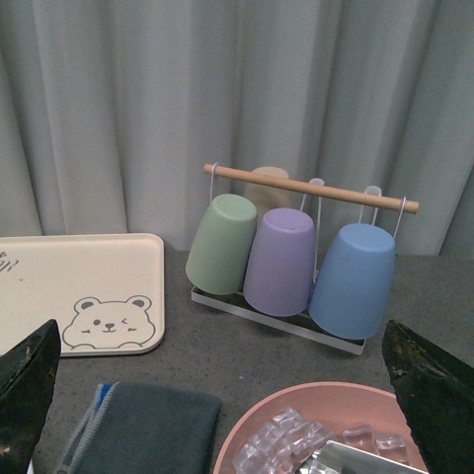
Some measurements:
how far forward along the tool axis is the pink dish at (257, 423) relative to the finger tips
Approx. 4.3in.
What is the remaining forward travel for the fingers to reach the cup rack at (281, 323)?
11.7in or so.
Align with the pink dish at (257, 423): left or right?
Right, judging by the image.
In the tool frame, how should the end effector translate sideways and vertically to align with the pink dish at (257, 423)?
You'd move 1.9in to the right and 7.6in down.
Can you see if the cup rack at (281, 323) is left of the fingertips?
No.
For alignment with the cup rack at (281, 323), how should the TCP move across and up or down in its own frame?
Go 4.6in to the right and 10.4in down.
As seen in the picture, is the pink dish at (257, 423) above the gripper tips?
No.
